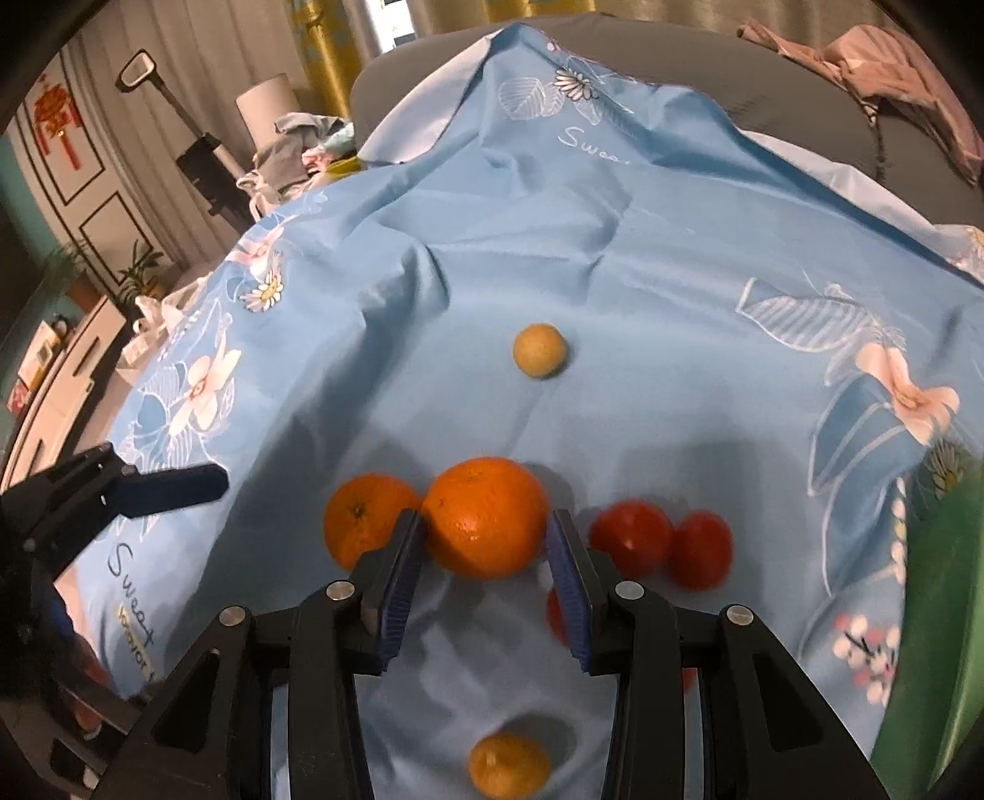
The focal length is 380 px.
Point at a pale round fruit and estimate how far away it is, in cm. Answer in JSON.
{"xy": [540, 351], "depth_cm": 17.6}
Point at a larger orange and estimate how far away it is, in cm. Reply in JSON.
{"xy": [485, 517], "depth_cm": 11.7}
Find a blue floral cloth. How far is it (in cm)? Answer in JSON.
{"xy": [646, 259], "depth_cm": 18.2}
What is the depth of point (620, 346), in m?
0.19
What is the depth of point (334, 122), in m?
0.51
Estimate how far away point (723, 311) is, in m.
0.17
